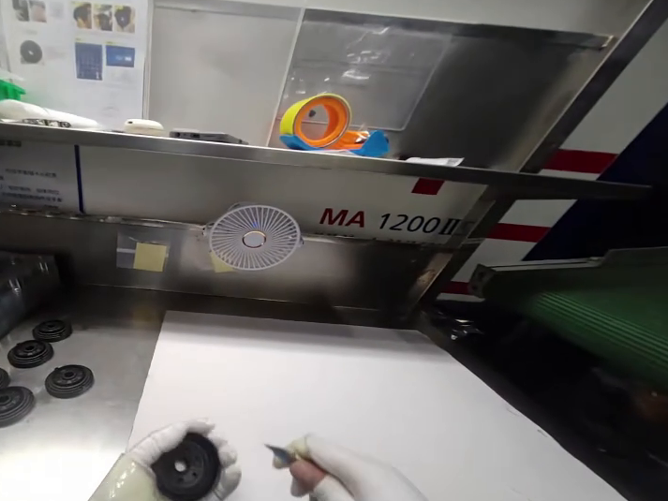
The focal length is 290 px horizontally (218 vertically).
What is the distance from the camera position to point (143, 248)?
54.5 cm

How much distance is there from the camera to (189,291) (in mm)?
786

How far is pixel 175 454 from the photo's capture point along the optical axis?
0.23m

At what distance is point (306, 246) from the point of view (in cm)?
98.1

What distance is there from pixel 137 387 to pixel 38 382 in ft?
0.46

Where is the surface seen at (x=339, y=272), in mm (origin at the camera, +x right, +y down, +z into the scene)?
(17, 90, 989)

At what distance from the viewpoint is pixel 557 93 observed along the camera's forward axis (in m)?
0.69

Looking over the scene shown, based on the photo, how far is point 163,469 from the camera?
0.662 ft

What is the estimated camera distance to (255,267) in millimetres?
511

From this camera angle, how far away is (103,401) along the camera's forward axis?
0.28 meters

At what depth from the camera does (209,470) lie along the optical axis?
0.751ft

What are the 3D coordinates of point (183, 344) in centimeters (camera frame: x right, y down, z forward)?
(-24.3, 22.1, 45.8)

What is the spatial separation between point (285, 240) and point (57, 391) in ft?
1.49

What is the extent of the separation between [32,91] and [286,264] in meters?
0.76

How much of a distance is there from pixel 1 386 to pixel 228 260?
1.344 feet

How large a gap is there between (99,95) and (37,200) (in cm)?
32.0

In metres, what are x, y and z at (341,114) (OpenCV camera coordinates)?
(0.003, -0.248, 0.485)

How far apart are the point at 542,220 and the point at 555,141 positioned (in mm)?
436
